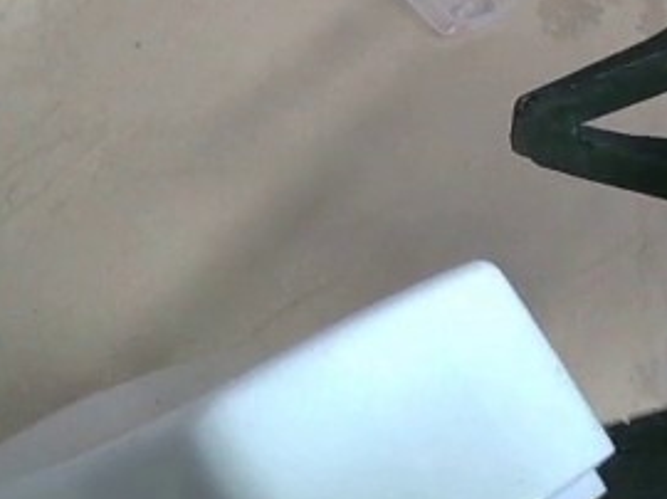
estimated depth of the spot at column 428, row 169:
35.3 centimeters.
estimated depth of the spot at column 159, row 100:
33.0 centimeters.
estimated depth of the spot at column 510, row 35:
39.5 centimeters.
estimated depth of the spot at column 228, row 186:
32.4 centimeters.
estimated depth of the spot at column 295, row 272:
31.7 centimeters.
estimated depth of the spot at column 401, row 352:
9.4 centimeters.
